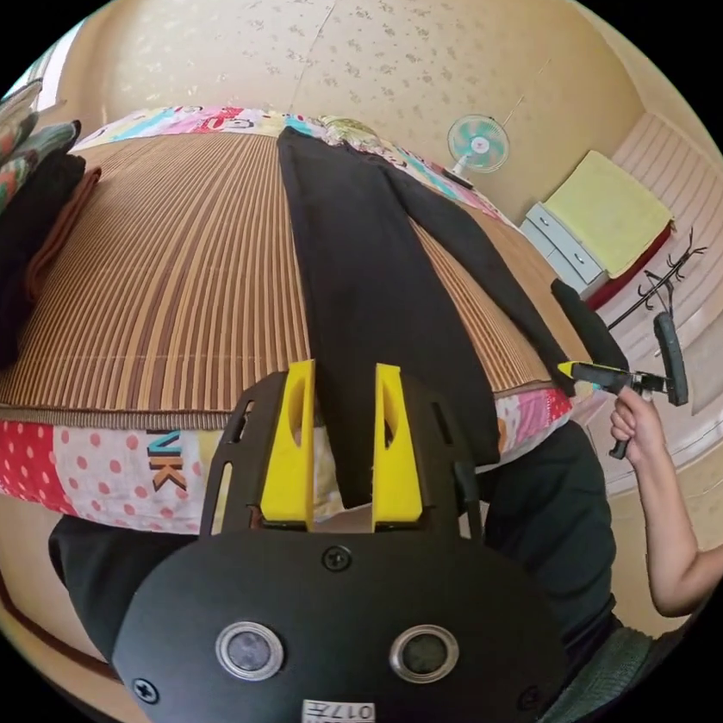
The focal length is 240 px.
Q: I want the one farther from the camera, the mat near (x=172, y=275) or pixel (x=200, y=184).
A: Pixel (x=200, y=184)
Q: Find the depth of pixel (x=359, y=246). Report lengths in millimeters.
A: About 344 millimeters
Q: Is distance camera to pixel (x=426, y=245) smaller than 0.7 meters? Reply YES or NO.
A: YES
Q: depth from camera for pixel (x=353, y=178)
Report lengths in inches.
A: About 19.1 inches
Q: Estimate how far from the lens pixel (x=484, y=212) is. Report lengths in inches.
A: About 40.8 inches
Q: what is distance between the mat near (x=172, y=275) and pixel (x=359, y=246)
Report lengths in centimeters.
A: About 25.8 centimeters
